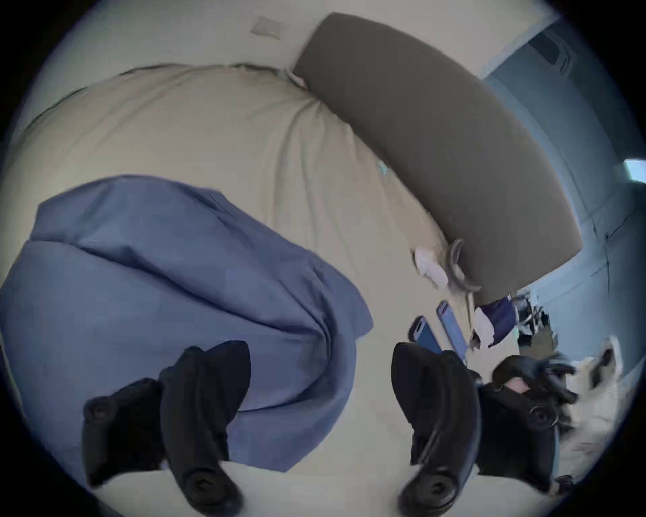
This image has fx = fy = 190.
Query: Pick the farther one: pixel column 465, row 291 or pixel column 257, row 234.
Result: Pixel column 465, row 291.
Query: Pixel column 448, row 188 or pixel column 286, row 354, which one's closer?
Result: Pixel column 286, row 354.
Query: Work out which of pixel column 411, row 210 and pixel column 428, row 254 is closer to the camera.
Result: Pixel column 428, row 254.
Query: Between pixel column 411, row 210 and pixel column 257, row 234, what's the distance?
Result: 50.2 cm.
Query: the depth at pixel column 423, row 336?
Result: 33.5 cm.
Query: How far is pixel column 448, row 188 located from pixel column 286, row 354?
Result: 65.1 cm.
